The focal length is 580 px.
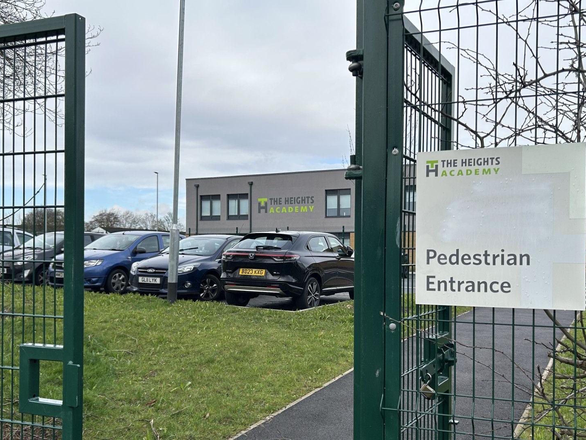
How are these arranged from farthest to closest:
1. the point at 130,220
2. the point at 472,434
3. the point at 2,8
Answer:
the point at 130,220, the point at 2,8, the point at 472,434

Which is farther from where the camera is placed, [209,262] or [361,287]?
[209,262]

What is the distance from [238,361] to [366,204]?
16.1 feet

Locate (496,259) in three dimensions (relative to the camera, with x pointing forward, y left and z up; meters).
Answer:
(1.99, -0.71, -0.14)

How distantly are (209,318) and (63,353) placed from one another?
6.29 metres

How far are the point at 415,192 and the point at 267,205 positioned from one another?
38325mm

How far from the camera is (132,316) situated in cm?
894

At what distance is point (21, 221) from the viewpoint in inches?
127

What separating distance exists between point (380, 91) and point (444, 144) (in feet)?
2.86

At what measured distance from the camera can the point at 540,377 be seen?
240 cm

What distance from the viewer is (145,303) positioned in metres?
10.4

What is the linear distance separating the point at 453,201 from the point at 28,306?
4.84 m

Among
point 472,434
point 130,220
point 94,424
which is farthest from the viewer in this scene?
point 130,220

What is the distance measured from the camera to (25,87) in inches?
127

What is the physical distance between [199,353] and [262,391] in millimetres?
1629

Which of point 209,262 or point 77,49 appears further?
point 209,262

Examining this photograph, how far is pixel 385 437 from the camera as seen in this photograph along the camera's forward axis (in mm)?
2204

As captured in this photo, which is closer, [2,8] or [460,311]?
[2,8]

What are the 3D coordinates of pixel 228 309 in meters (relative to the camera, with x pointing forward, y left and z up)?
(10.13, 1.12, -1.54)

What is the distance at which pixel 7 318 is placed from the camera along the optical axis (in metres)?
6.83

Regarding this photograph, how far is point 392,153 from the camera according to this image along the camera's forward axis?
7.17ft

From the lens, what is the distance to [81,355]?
3.04 metres

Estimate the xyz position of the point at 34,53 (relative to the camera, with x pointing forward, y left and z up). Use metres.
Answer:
(3.19, 1.38, 0.89)
